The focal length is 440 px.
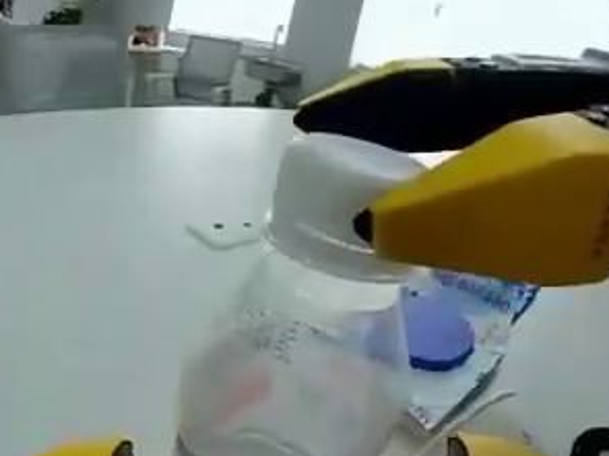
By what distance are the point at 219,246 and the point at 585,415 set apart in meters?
0.366

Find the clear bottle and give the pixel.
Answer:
(287, 421)

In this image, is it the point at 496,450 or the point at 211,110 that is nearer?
the point at 496,450

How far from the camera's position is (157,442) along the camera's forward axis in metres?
0.196

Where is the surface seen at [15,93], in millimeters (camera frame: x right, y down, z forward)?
(-953, -463, 1167)

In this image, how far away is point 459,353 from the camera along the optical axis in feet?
1.012

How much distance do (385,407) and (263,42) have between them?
144.75 inches

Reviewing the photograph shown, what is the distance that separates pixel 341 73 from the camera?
295.9 cm

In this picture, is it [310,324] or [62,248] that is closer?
[310,324]

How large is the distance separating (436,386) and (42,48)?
1519mm

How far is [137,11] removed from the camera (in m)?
4.381

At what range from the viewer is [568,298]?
1.635 ft

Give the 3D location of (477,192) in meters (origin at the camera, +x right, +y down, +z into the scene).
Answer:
(0.028, -0.006, 0.066)

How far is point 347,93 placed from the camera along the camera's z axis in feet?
0.386

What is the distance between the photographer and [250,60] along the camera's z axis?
3.043 metres

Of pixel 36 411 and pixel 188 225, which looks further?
pixel 188 225

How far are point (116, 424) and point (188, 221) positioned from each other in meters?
0.267

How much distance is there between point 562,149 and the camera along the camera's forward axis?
63 mm
